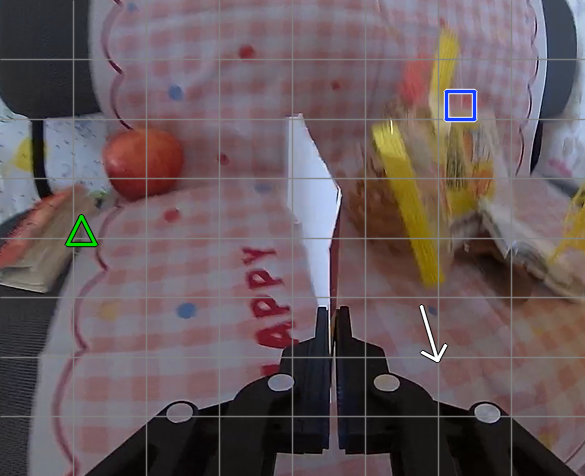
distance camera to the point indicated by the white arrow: 0.143m
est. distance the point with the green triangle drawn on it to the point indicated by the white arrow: 0.276m
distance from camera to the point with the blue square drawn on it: 0.224m
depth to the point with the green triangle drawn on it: 0.233m
